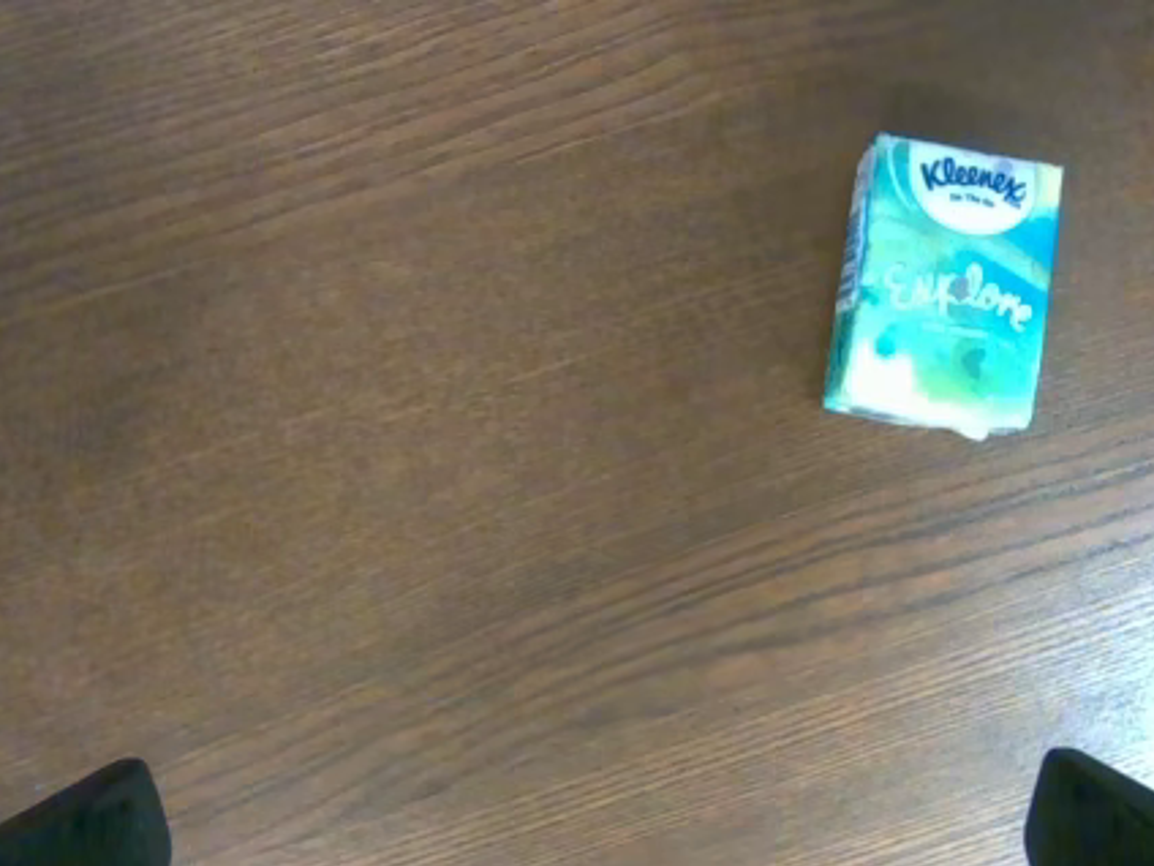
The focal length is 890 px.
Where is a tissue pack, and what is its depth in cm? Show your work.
Position in the image: (956, 213)
Opposite edges: (924, 427), (966, 150)
Span in pixels = √((966 - 924)² + (427 - 150)²) = 280 px
Actual span ≈ 7.7 cm
Depth = focal length × actual span / span in pixels = 890 × 7.7 / 280 = 24.5 cm
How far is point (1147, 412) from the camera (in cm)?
27.0
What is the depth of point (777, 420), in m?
0.266
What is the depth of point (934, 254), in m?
0.240
